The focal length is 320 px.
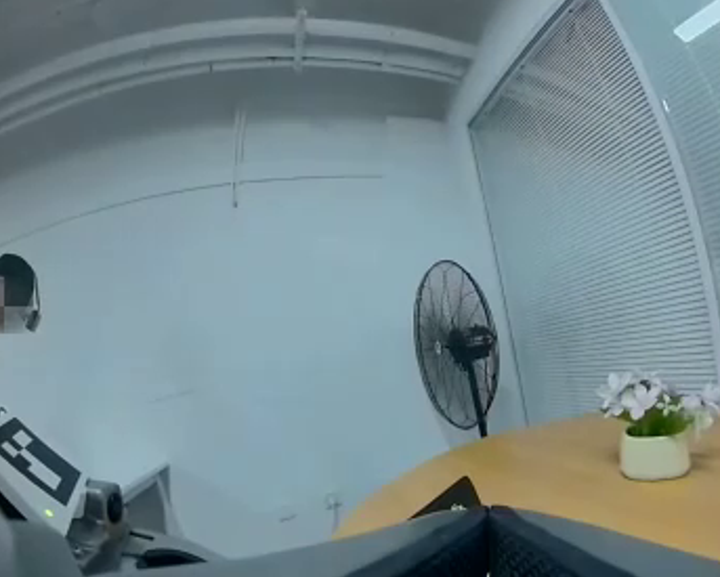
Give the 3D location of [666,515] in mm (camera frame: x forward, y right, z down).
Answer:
(209, 373, 292)

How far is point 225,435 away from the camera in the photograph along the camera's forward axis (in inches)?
61.95

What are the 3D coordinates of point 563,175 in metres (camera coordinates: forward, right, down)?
(1.105, 0.778, -0.505)

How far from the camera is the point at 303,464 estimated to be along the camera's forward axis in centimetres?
153.8

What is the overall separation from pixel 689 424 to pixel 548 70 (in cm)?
151.0

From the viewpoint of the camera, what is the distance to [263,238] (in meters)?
1.846

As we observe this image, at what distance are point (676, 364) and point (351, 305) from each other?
150.3 cm

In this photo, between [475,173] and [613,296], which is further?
[475,173]

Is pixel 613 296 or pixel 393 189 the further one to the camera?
pixel 393 189

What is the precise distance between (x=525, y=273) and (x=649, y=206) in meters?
0.716

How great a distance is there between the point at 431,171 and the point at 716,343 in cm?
182.0

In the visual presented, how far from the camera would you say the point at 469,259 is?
182.7cm

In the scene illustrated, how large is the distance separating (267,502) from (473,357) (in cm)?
128.8

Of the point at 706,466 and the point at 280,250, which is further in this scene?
the point at 280,250

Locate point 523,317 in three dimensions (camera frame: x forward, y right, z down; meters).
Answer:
(1.430, 0.798, 0.129)

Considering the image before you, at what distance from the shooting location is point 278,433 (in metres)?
1.579

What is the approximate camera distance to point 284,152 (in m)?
2.002

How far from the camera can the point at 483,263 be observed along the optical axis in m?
1.740

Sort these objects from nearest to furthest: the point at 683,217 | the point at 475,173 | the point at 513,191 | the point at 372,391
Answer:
the point at 683,217 < the point at 513,191 < the point at 372,391 < the point at 475,173

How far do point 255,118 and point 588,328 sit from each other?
2.247m

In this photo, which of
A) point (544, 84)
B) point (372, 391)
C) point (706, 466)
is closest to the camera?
point (706, 466)

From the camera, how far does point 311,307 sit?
174.9cm

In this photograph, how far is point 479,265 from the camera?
1787 mm
